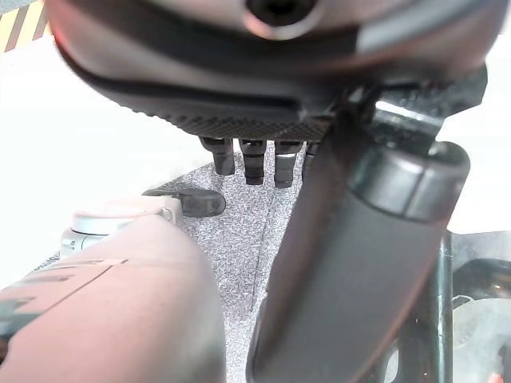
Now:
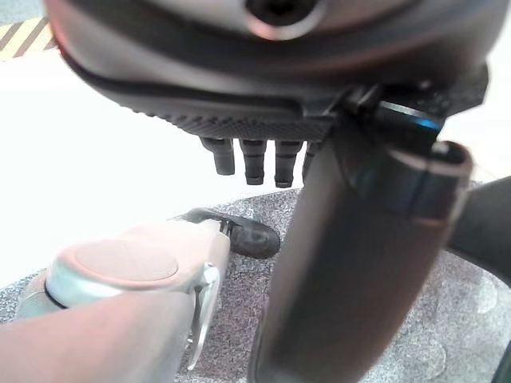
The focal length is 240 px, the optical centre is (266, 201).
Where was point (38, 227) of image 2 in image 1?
[12, 241]
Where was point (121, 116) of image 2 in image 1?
[53, 126]
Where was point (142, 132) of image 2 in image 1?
[78, 137]
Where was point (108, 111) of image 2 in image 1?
[38, 124]
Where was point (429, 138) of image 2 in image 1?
on the gripper
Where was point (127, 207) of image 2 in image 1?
[86, 204]
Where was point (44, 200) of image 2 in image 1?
[8, 217]
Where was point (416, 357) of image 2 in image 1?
hidden
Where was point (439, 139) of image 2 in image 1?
on the gripper
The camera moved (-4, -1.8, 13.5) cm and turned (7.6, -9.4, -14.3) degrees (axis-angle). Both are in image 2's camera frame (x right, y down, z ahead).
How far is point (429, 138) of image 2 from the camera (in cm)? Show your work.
Match in image 1: it moves with the camera, so can't triangulate
Estimated depth ≈ 5.7 cm
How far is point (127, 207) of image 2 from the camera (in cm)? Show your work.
Match in image 1: (86, 204)
Lens distortion: small
Corrected for the turn = (86, 204) rotated by (-7.6, 9.4, 14.3) degrees = (142, 198)
Disparity in x = 142 - 127 = 15 px
Pixels from centre = 142 - 266 = -124 px
Depth = (focal length × move right - pixels from centre × move ahead) / disparity = (240 × (-4) - (-124) × 13.5) / 15 = (-960 - (-1674)) / 15 = 714 / 15 = 47.6 cm
